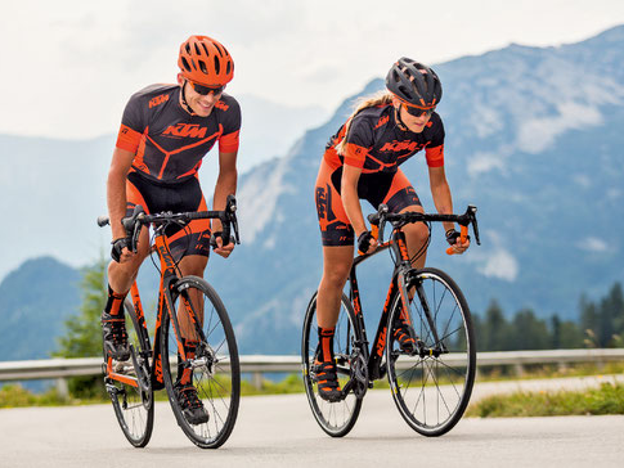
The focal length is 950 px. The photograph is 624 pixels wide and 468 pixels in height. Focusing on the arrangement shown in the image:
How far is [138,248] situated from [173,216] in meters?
0.52

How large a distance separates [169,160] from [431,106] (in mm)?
1941

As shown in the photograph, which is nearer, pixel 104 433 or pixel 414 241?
pixel 414 241

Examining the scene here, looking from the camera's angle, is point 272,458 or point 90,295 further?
point 90,295

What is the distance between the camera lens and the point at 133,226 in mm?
6456

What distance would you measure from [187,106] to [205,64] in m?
0.47

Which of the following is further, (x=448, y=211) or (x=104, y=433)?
(x=104, y=433)

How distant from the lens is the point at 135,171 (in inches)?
283

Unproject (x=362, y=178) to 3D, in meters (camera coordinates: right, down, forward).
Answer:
(0.38, -0.43, 7.29)

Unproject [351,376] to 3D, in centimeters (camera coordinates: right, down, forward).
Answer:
(30, 107, 716)

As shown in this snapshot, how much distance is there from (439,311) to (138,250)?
2186mm

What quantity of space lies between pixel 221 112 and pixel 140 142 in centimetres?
62

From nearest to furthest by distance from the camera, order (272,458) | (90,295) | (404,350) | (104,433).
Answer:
(272,458)
(404,350)
(104,433)
(90,295)

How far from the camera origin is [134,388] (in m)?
7.30

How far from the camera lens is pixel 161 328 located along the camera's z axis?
6.51 meters

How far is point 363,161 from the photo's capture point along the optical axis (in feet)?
22.4

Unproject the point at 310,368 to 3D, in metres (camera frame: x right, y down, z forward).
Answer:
(-0.01, 1.09, 7.75)

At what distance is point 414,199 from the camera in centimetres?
712

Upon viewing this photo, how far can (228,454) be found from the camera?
587cm

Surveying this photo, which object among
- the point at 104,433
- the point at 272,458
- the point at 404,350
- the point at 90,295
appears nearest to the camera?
the point at 272,458

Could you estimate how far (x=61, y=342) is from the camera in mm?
30094

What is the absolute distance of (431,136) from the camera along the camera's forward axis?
271 inches

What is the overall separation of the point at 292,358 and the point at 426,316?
13316mm
